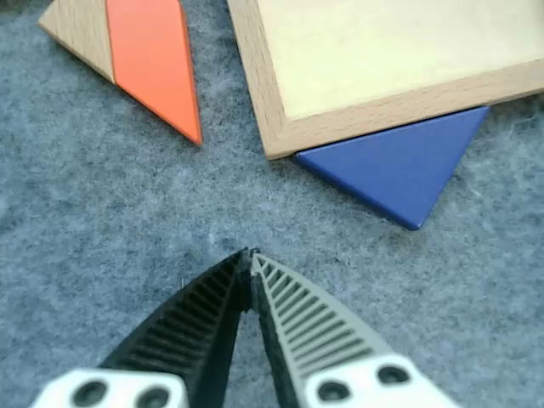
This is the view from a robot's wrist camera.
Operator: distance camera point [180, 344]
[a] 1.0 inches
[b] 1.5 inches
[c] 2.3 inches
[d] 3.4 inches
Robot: d
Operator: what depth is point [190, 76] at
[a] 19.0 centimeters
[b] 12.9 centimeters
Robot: b
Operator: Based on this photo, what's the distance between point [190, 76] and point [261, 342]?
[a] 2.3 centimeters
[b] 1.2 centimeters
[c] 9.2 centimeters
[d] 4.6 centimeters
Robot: c
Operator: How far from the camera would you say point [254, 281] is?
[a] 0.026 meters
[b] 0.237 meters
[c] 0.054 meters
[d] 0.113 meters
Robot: d
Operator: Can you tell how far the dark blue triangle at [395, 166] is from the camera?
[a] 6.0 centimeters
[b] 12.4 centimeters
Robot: b
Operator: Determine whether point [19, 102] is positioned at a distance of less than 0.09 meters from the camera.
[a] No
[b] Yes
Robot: a
